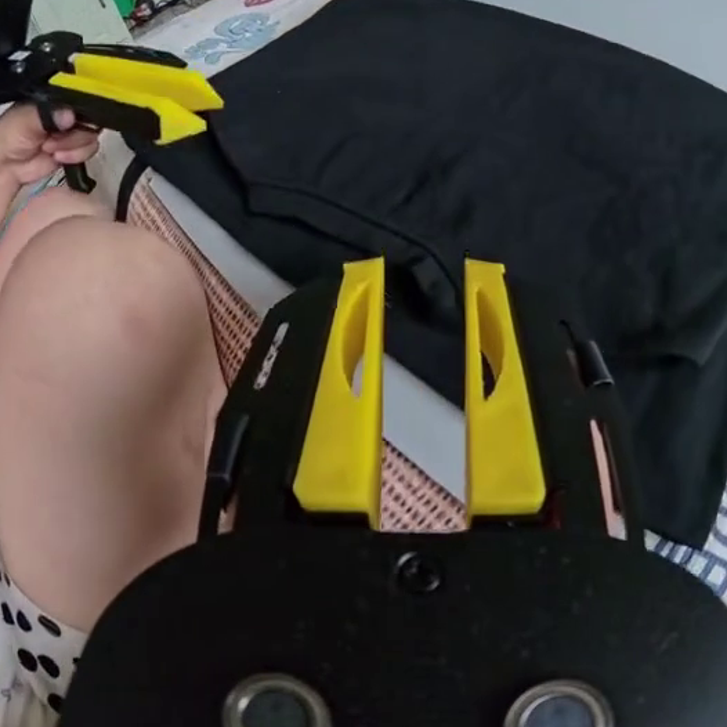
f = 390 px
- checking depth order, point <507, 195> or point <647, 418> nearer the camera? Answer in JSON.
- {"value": "point <647, 418>"}
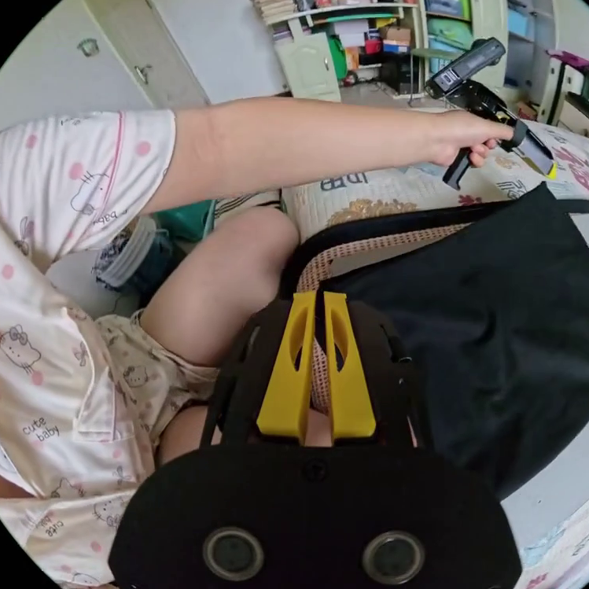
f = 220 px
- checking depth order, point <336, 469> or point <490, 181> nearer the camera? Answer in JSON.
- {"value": "point <336, 469>"}
